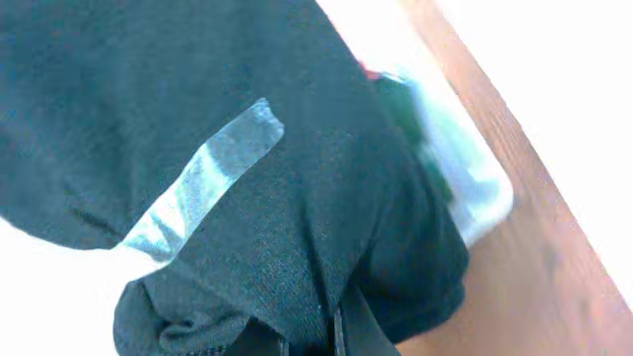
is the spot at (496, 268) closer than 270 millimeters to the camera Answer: No
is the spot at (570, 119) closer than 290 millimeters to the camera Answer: No
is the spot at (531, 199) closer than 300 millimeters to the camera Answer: No
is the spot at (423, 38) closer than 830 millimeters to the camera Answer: Yes
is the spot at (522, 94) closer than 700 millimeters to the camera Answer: Yes
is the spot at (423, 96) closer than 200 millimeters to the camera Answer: No
